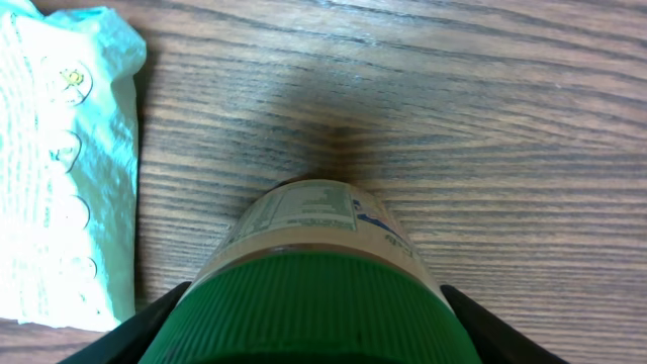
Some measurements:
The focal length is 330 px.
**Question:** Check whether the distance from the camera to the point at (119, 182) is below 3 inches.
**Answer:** no

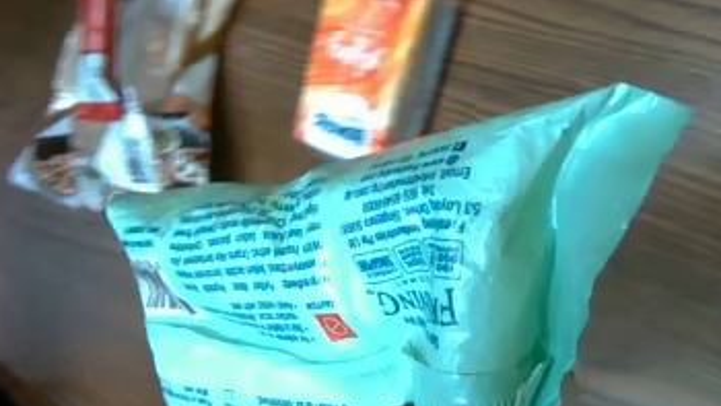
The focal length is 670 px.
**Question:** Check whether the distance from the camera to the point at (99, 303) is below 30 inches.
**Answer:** yes

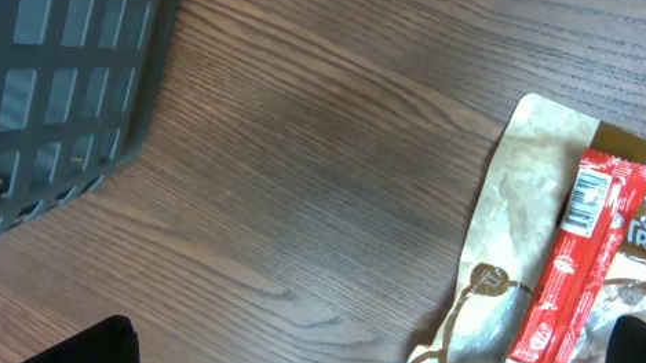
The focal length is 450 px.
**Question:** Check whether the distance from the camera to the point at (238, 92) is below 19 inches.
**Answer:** yes

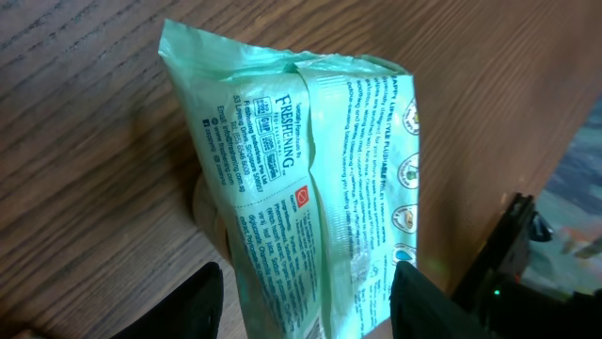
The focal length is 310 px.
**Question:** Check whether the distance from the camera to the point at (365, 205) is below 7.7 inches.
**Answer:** yes

